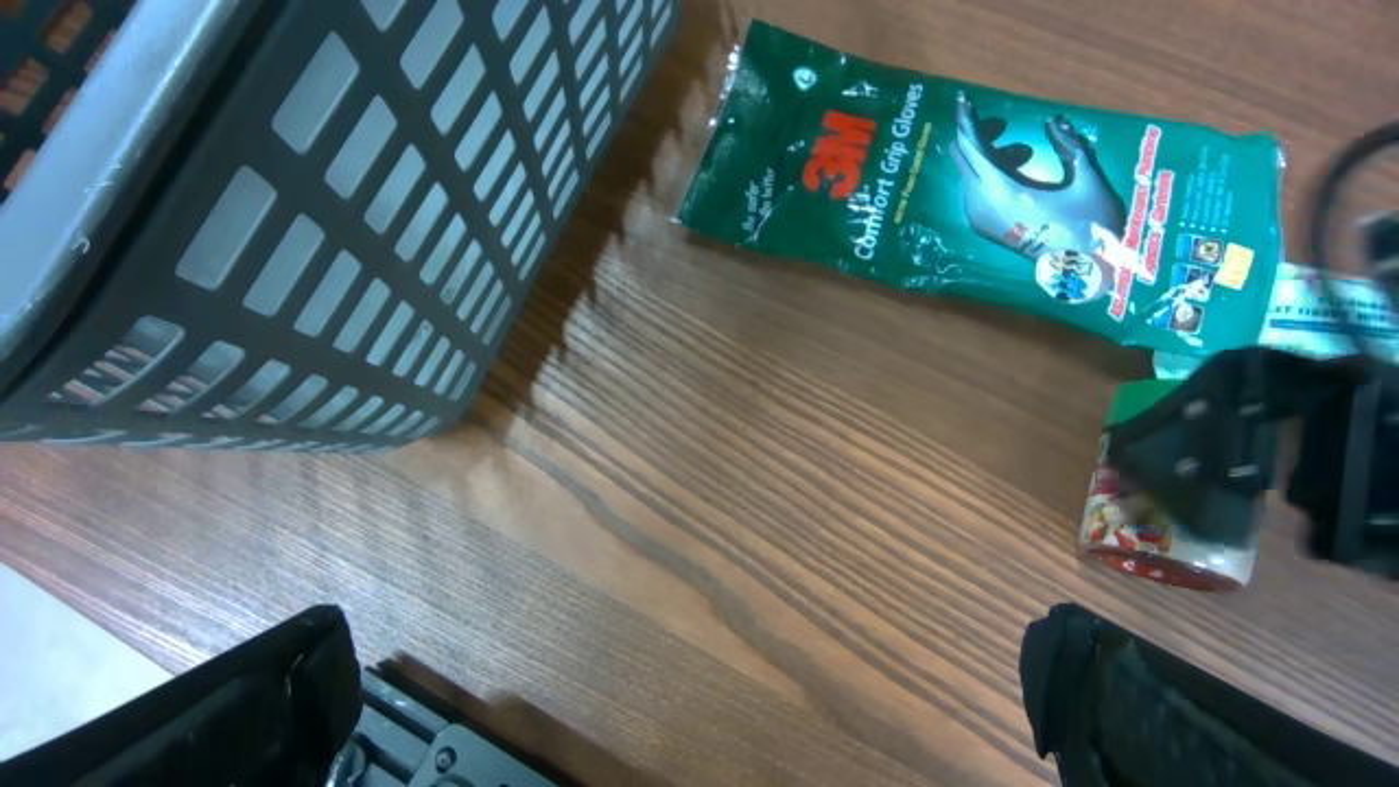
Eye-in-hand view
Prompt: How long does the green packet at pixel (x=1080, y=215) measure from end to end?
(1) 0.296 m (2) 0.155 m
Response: 1

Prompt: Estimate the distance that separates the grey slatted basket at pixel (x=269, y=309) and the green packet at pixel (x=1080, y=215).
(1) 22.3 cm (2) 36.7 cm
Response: 2

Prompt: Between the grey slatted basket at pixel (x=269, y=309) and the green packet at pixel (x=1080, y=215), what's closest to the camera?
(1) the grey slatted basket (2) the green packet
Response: 1

